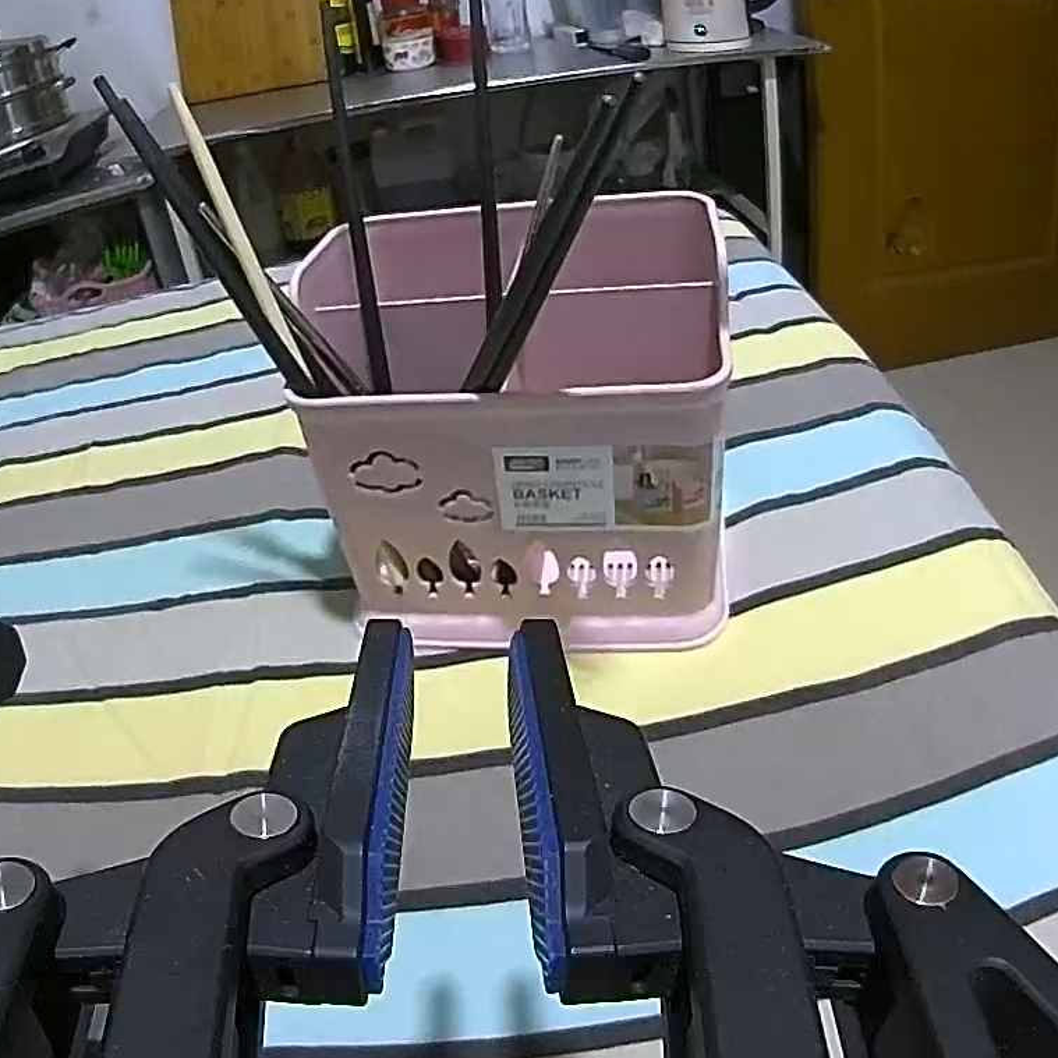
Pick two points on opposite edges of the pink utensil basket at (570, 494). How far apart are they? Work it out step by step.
Actual size ≈ 13.6 cm
Edge pixels: (300, 420), (722, 420)
Size in pixels = 722 - 300 = 422 px
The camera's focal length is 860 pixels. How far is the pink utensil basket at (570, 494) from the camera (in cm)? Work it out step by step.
Distance from the camera = focal length · actual size / size in pixels = 860 · 13.6 / 422 = 27.7 cm
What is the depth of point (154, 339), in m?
0.642
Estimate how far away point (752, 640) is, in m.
0.297
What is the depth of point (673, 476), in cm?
26.4
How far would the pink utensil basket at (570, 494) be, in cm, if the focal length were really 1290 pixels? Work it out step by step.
Distance from the camera = focal length · actual size / size in pixels = 1290 · 13.6 / 422 = 41.6 cm
